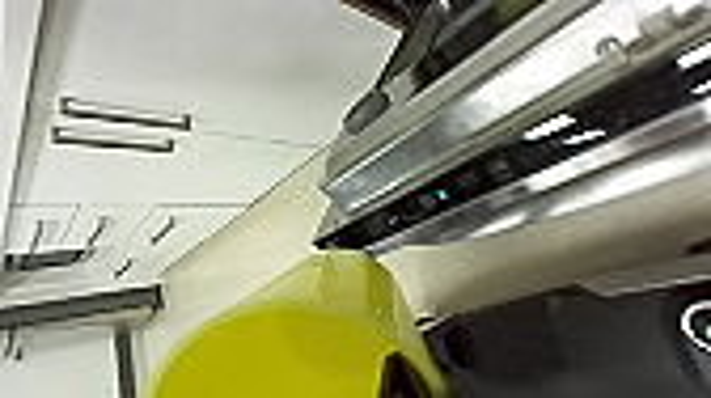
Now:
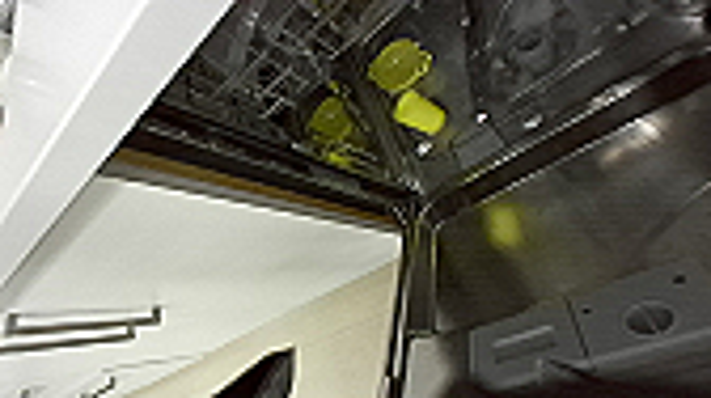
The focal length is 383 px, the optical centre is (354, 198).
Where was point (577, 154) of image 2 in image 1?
out of view
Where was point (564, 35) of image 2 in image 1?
out of view
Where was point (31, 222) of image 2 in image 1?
out of view
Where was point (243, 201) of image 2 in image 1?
out of view
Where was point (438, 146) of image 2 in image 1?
out of view
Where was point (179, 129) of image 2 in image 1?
out of view
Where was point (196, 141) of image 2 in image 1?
out of view
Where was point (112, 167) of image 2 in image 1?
out of view
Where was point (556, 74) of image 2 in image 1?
out of view
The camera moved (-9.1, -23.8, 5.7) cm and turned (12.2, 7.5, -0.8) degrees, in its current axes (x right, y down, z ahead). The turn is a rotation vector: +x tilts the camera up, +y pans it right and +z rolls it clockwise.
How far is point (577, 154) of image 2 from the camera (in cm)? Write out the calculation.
Match in image 1: out of view, so can't triangulate
Depth ≈ 63.3 cm
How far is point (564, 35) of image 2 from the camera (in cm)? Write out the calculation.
Match in image 1: out of view, so can't triangulate
Depth ≈ 77.6 cm
